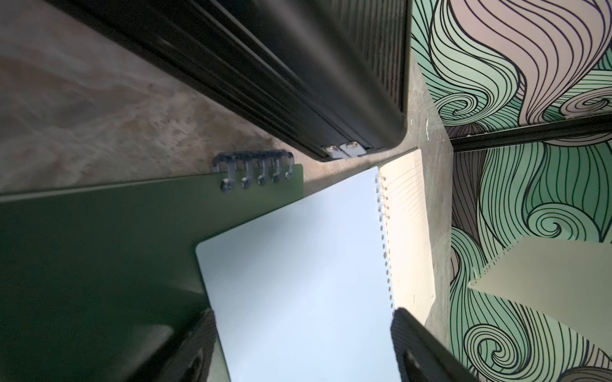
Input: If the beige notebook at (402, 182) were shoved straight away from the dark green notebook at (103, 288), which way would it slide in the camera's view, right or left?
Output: Right.
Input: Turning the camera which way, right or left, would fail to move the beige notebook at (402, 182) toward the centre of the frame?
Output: Left.
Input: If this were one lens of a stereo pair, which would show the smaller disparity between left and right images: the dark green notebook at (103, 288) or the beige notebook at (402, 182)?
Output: The beige notebook.
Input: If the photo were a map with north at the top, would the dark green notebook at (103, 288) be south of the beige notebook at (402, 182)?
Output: Yes.
